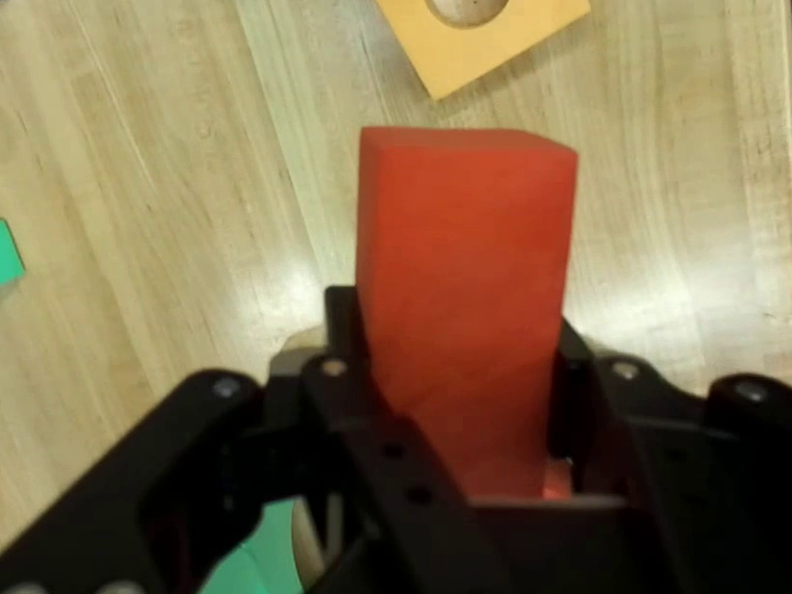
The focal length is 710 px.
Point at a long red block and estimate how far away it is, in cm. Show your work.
Position in the image: (465, 188)
Edge pixels: (362, 310), (560, 317)
Apparent size = √((560 − 362)² + (317 − 310)²) = 198 px
Real size ≈ 3.8 cm
Distance from the camera = focal length × real size ÷ apparent size = 710 × 3.8 ÷ 198 = 13.6 cm
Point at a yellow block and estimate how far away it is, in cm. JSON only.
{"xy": [456, 55], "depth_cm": 31.3}
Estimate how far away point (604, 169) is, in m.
0.342
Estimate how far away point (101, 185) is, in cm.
40.6
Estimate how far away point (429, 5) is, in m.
0.316
